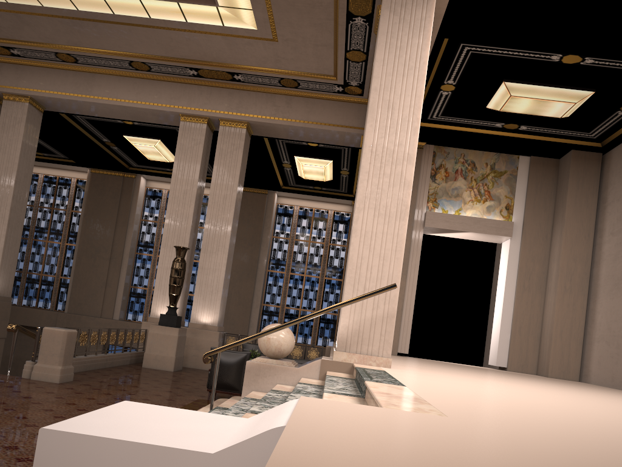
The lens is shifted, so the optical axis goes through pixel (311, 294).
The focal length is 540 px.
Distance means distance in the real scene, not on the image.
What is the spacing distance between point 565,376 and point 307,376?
8087 millimetres

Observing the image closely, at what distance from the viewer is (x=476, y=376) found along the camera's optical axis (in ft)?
26.2

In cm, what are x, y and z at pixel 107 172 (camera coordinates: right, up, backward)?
(-787, 472, -2073)

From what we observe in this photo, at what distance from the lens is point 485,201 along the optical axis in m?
13.4

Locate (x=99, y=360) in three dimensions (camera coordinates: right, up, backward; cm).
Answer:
(-413, -127, -1045)

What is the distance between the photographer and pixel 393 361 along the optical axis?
30.5 feet

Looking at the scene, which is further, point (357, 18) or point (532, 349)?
point (532, 349)

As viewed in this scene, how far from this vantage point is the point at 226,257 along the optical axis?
13.5 metres

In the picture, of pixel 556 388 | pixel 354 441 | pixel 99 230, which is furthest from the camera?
pixel 99 230

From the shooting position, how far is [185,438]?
215cm

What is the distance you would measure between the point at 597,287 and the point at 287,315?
11.4 metres

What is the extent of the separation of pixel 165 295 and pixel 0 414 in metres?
8.00

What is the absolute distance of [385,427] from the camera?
2153 mm

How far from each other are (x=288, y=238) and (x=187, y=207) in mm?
7606

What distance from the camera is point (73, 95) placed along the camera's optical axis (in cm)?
1379

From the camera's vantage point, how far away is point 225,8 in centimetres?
1048

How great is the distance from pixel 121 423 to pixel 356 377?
379 cm

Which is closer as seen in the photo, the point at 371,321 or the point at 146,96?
the point at 371,321

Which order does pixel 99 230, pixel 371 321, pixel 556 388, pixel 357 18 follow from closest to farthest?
pixel 371 321 < pixel 556 388 < pixel 357 18 < pixel 99 230

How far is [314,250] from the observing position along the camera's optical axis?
20.9 m

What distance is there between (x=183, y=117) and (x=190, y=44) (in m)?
2.12

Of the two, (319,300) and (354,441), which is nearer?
(354,441)

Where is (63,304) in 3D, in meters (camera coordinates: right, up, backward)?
(-9.77, -0.37, -21.11)
